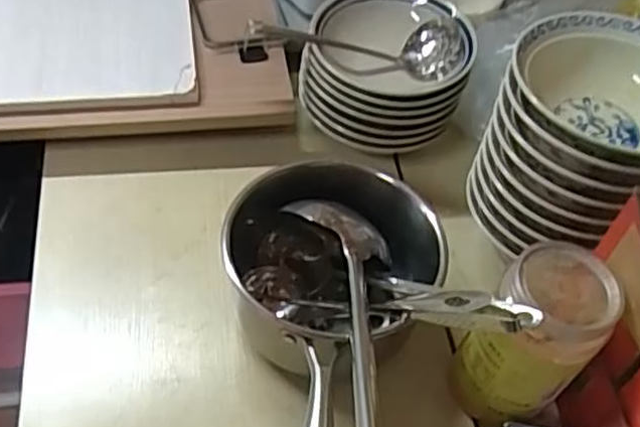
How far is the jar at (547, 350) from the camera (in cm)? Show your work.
Endpoints: (593, 253), (476, 419)
Physical size ≈ 17.2 cm
Size in pixels = √((593 - 476)² + (419 - 253)²) = 203 px
Focal length ≈ 700 px
Depth = focal length · physical size / size in pixels = 700 · 17.2 / 203 = 59.3 cm
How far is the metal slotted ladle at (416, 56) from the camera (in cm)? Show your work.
Endpoints: (246, 44), (464, 38)
Physical size ≈ 23.8 cm
Size in pixels = √((464 - 246)² + (44 - 38)²) = 218 px
Depth = focal length · physical size / size in pixels = 700 · 23.8 / 218 = 76.4 cm
